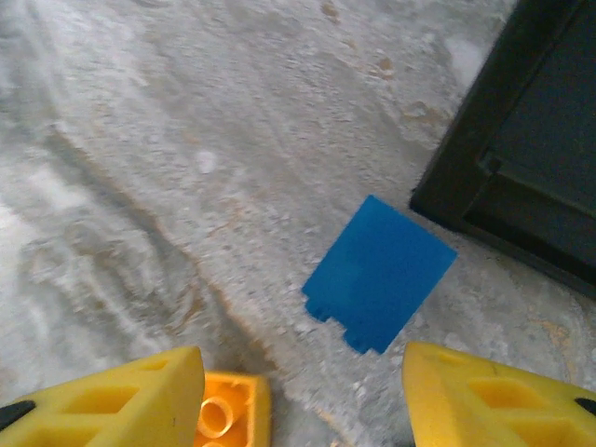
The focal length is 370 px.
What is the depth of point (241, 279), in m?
0.154
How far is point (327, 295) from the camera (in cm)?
11.4
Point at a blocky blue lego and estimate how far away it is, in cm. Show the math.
Position in the image: (386, 263)
Edges: (341, 323), (414, 223)
Span in pixels = √((414 − 341)² + (323 − 223)²) = 124 px
Real span ≈ 3.8 cm
Depth = focal length × real span / span in pixels = 370 × 3.8 / 124 = 11.3 cm
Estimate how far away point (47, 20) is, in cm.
18.8
